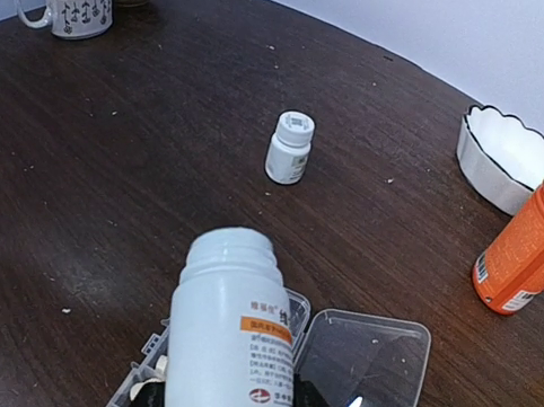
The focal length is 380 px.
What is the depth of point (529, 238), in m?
0.183
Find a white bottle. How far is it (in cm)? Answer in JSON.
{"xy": [230, 338], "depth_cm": 8.1}
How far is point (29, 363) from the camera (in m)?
0.175
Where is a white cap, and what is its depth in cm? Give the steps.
Pixel: (296, 126)
Edges: (278, 125), (313, 133)
Apparent size = √((313 - 278)² + (133 - 125)²) = 36 px
Actual size ≈ 2.5 cm
Distance = focal length × actual size / apparent size = 380 × 2.5 / 36 = 26.4 cm
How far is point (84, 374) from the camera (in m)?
0.177
